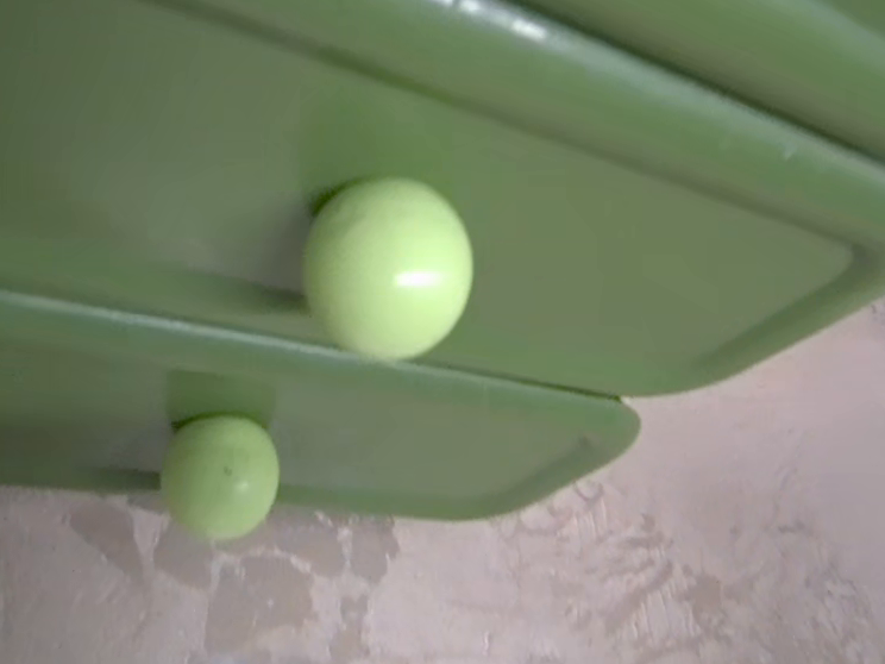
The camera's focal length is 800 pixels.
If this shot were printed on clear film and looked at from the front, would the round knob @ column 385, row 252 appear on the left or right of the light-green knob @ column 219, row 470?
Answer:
right
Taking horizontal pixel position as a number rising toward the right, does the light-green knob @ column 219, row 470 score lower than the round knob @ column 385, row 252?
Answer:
yes
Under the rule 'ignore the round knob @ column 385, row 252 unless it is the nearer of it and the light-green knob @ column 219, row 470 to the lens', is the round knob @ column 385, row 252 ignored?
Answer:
no
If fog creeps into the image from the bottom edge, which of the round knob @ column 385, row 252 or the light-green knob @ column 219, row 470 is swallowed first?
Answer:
the light-green knob
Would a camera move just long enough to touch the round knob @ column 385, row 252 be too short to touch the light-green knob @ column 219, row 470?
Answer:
yes
